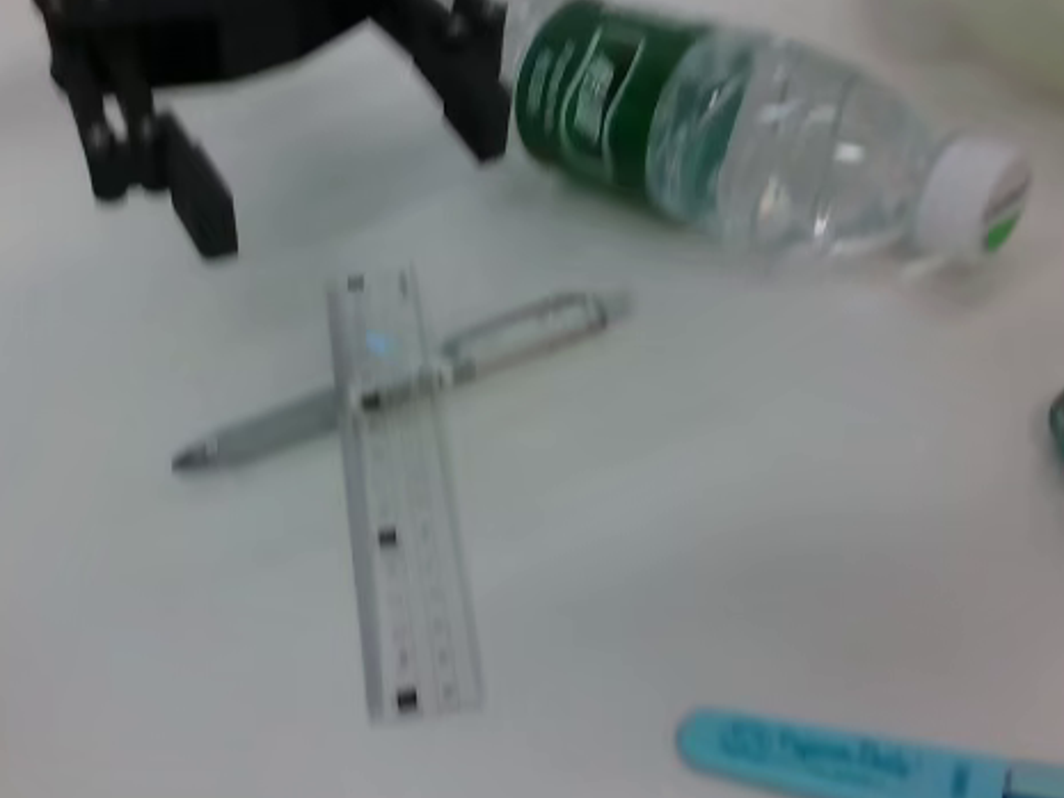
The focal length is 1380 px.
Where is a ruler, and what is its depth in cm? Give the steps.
Location: (415, 609)
Edge pixels: (349, 500), (449, 489)
Span in the image = √((449 − 349)² + (500 − 489)²) = 101 px
True span ≈ 2.9 cm
Distance = focal length × true span / span in the image = 1380 × 2.9 / 101 = 39.6 cm
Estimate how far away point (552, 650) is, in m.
0.346
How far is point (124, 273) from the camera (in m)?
0.502
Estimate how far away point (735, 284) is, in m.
0.421
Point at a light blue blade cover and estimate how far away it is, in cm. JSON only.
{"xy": [930, 789], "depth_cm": 29.4}
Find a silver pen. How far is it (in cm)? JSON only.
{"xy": [564, 321], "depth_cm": 41.6}
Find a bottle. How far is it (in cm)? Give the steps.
Location: (751, 138)
Edge pixels: (735, 243), (782, 40)
Span in the image = √((782 − 735)² + (243 − 40)²) = 208 px
True span ≈ 6.0 cm
Distance = focal length × true span / span in the image = 1380 × 6.0 / 208 = 39.8 cm
